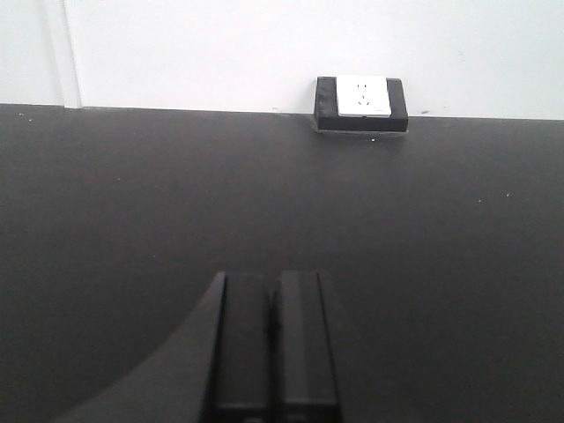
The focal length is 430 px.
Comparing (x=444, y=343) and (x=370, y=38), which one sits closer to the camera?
(x=444, y=343)

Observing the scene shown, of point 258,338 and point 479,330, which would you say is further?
point 479,330

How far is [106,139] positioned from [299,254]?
1.288ft

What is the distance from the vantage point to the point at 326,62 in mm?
759

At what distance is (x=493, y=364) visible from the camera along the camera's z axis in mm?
301

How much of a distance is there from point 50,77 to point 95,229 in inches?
17.90

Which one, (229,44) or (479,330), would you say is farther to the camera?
(229,44)

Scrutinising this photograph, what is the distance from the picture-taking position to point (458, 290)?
37.0 centimetres

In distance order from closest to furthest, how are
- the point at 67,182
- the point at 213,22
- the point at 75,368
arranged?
1. the point at 75,368
2. the point at 67,182
3. the point at 213,22

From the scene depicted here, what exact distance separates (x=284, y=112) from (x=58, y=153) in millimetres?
385

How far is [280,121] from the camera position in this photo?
0.76 meters

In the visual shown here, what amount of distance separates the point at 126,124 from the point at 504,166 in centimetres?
57.7

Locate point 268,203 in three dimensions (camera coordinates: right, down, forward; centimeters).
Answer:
(-0.3, 1.2, 49.5)

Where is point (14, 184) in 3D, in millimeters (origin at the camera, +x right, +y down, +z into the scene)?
(-302, -10, 515)

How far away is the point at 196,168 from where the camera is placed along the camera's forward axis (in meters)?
0.57

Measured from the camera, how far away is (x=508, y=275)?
0.39 meters

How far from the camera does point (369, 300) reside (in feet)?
1.17

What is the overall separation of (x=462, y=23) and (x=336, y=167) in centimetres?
36.9

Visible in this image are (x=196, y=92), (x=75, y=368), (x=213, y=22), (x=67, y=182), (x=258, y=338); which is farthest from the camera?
(x=196, y=92)

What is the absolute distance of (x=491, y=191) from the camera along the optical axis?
0.54 meters

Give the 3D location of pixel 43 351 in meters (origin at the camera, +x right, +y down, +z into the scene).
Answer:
(-0.155, 0.108, 0.299)

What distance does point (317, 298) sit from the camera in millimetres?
101

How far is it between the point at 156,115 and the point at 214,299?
0.71 meters
